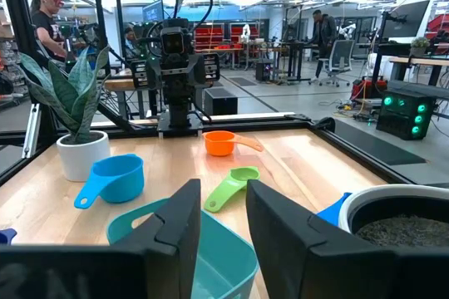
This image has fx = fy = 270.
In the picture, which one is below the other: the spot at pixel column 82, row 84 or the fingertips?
the fingertips
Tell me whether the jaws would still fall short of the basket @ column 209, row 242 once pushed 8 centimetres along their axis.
yes
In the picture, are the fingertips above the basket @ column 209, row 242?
yes
